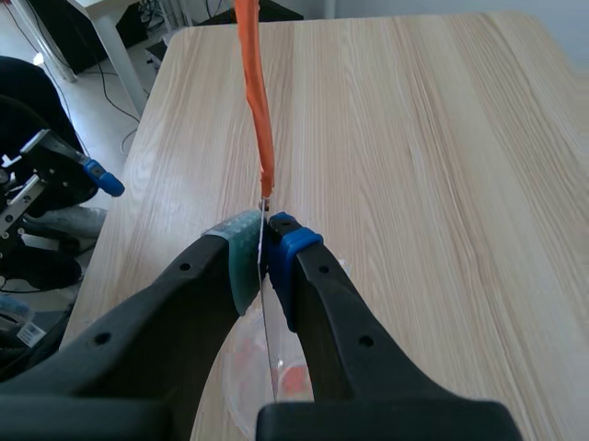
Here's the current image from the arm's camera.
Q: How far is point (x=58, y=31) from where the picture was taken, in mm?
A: 1741
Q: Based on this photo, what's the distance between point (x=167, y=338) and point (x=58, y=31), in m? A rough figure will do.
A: 2.24
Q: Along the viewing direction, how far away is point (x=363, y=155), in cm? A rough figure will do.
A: 43
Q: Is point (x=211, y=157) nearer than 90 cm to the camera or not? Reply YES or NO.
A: YES.
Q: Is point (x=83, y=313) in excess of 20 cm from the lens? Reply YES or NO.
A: YES.
